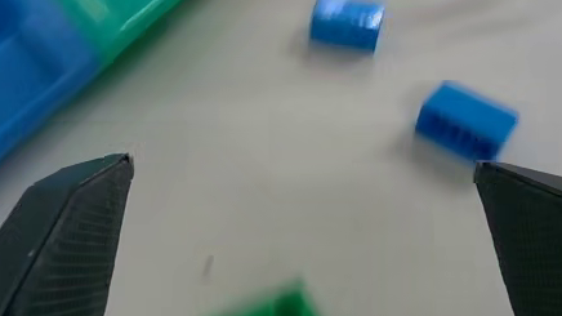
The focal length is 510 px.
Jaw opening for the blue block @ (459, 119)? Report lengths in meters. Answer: 0.031 m
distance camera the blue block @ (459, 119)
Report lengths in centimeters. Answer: 18.5 cm
